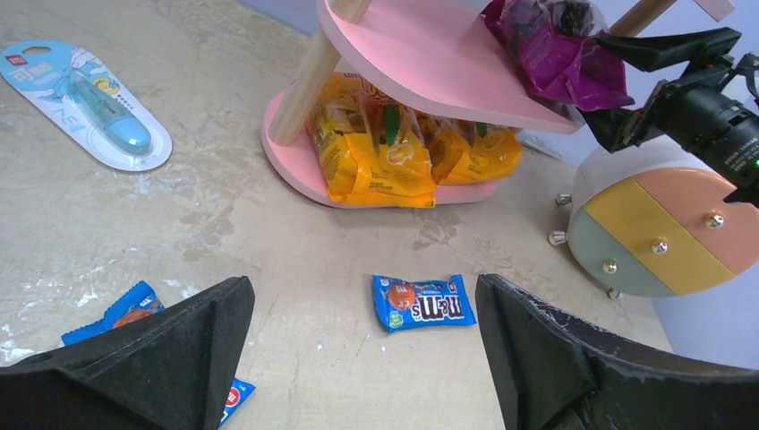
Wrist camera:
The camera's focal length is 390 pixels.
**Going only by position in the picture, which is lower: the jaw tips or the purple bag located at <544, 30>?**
The jaw tips

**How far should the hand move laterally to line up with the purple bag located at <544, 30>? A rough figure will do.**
18 cm right

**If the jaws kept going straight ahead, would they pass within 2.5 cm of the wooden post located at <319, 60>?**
No

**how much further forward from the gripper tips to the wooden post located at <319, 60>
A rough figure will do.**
25 cm

